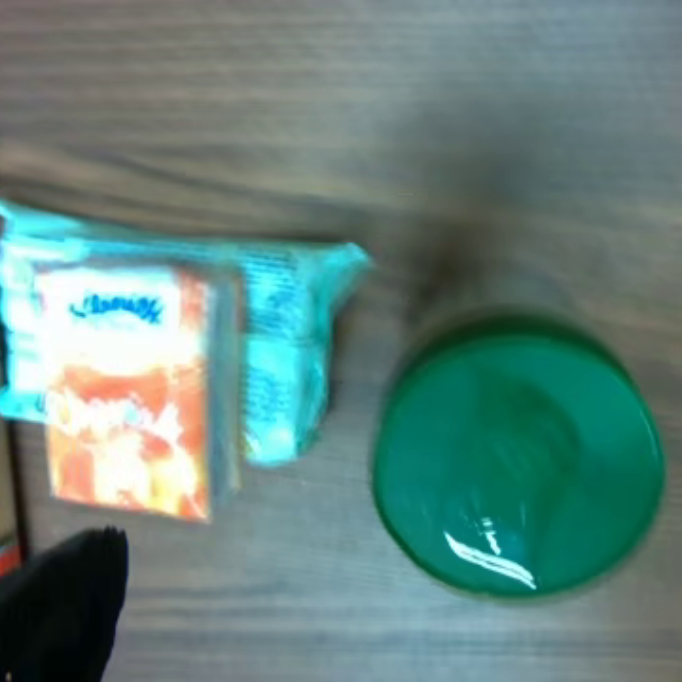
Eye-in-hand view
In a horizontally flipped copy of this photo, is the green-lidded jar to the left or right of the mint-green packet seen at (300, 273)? left
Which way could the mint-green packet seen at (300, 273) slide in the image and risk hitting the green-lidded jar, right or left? right
